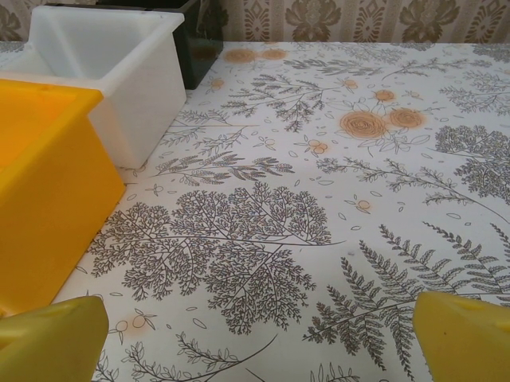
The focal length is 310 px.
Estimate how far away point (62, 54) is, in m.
0.300
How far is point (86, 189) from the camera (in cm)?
19.0
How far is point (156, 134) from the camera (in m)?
0.262
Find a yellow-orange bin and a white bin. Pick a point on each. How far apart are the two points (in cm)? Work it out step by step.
Yellow-orange bin: at (40, 183), depth ≈ 15.6 cm
White bin: at (111, 72), depth ≈ 19.4 cm
Offset across the image ≈ 7.4 cm
Depth offset = 19.4 − 15.6 = 3.8 cm
Straight-line distance = √(offset across the image² + depth offset²) = √(7.4² + 3.8²) = 8.3 cm
